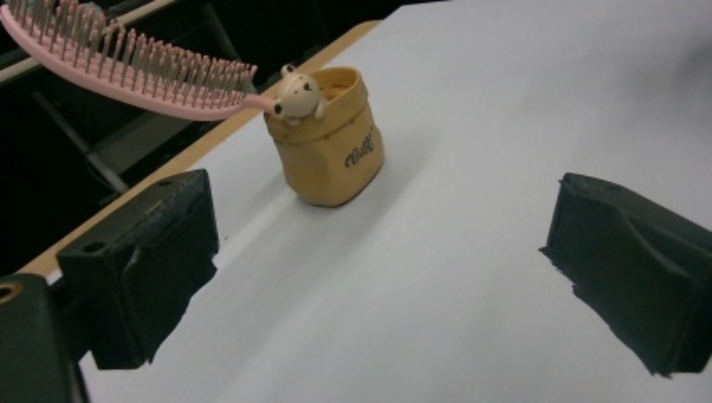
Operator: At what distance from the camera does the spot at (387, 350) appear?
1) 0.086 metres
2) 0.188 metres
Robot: 2
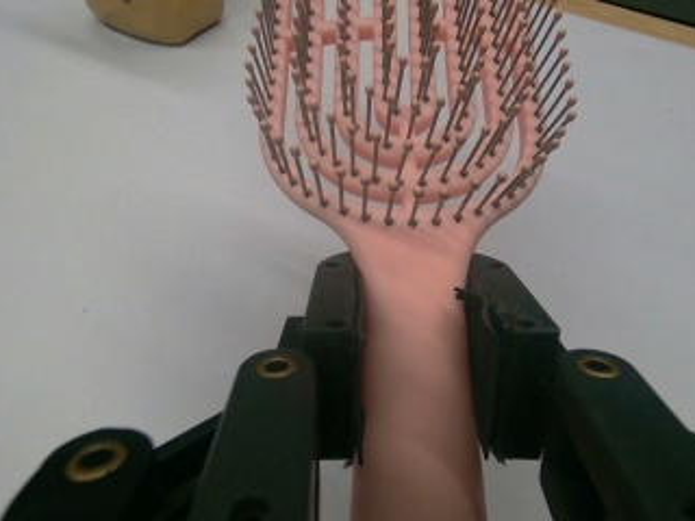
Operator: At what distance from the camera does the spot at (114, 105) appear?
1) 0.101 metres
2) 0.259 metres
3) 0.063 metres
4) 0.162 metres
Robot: 2
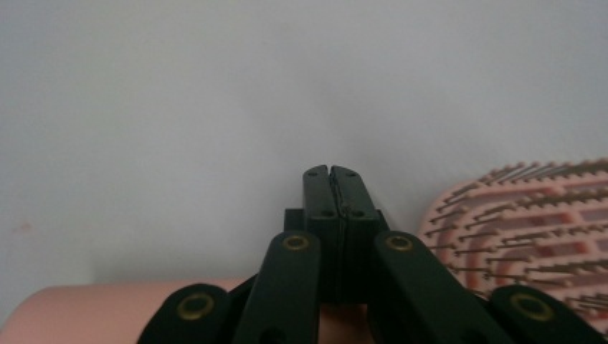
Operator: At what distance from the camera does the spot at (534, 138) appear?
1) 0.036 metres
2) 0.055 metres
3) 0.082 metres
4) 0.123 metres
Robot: 4
